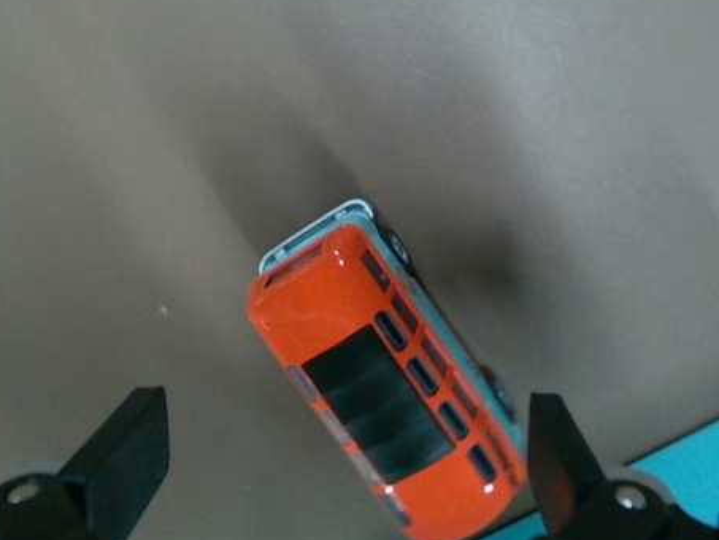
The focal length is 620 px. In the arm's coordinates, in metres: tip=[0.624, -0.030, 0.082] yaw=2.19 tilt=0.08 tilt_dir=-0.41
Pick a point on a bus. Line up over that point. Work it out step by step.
Bus: pixel (391, 404)
Where the gripper would land: (364, 362)
Gap right in the image ≈ 0.007 m
Gap up in the image ≈ -0.014 m
Image right, in the arm's axes = (cos(yaw), sin(yaw)) = (cos(2.19), sin(2.19)) = (-0.580, 0.814)
Image up, in the arm's axes = (-sin(yaw), cos(yaw)) = (-0.814, -0.580)
Move = gap right × image right + gap up × image up = 0.007 × (-0.580, 0.814) + (-0.014) × (-0.814, -0.580) = (0.007, 0.014) m
Target = tip + move = (0.624, -0.030) + (0.007, 0.014) = (0.631, -0.016) m
Length of the move = √(0.007² + 0.014²) = 0.016 m
Already lined up (within 0.02 m)? 0.016 < 0.02, so yes
